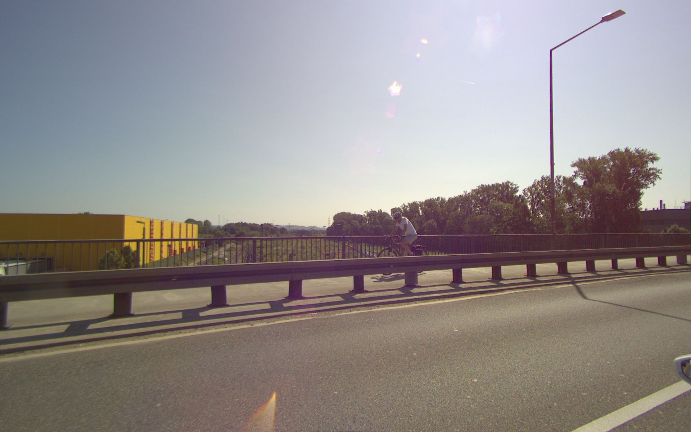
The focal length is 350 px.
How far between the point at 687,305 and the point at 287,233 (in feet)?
26.9

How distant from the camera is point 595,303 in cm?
643

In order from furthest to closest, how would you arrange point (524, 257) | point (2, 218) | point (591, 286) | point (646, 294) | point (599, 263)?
point (2, 218)
point (599, 263)
point (524, 257)
point (591, 286)
point (646, 294)

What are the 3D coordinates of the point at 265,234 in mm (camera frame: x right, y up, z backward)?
(-2064, -375, -8830)

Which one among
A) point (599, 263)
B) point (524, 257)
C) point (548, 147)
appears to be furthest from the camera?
point (548, 147)

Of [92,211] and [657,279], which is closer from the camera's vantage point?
[657,279]

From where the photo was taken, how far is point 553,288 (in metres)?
7.72

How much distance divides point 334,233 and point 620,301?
637cm

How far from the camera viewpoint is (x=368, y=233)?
10.3 meters

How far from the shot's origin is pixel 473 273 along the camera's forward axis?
30.1ft

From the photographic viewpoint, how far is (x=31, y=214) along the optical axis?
76.6m

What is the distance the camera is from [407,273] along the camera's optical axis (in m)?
7.53

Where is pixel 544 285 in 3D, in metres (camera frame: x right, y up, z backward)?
(4.53, -1.48, -8.17)

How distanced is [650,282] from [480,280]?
4.43 m

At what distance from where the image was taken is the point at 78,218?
78.9 meters

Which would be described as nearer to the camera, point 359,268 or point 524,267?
point 359,268

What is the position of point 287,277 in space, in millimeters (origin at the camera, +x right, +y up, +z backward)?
(-1037, -951, -6015)

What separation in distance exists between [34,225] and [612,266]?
329 ft

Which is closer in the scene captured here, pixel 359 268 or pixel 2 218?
pixel 359 268

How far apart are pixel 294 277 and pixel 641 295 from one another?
6.98 meters

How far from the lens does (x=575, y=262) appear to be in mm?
11928

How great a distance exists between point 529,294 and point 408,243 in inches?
134

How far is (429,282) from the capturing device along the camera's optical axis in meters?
7.80
